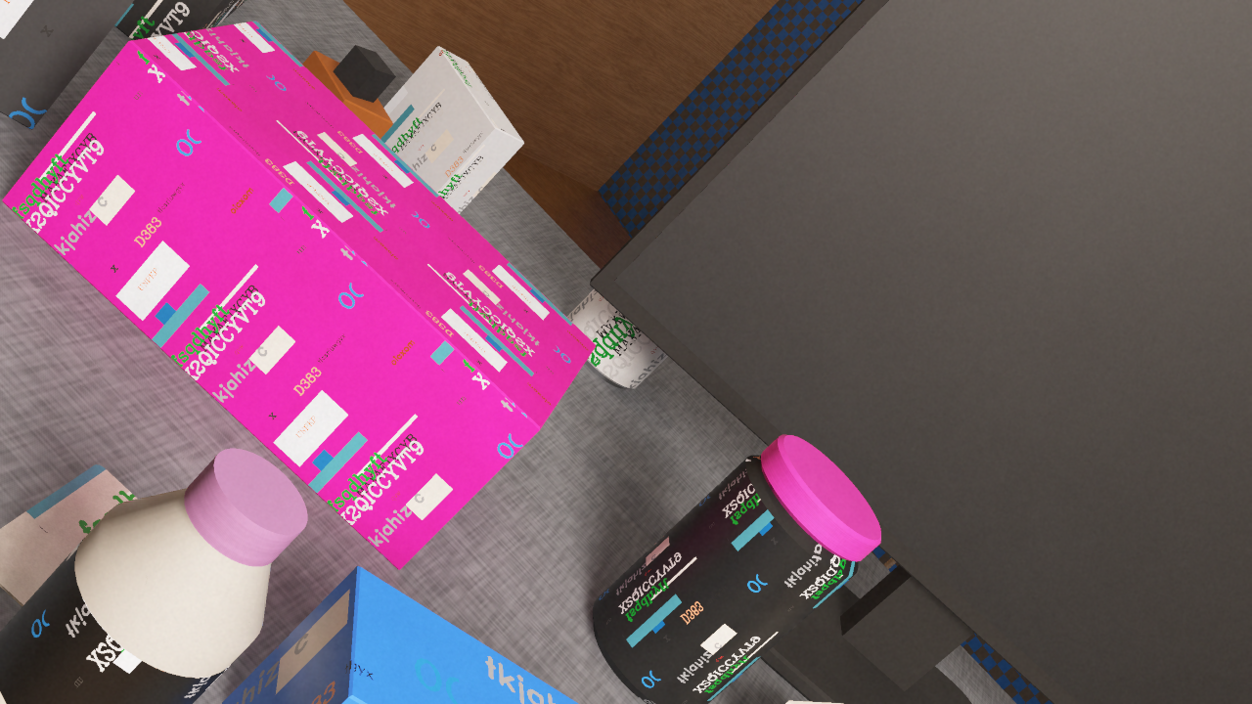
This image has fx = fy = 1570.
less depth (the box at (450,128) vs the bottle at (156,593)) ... the bottle
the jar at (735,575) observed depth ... 712 millimetres
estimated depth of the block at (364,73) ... 958 millimetres
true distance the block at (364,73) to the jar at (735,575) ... 421 millimetres
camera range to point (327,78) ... 961 millimetres
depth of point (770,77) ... 4412 millimetres
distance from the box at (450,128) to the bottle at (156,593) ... 624 millimetres
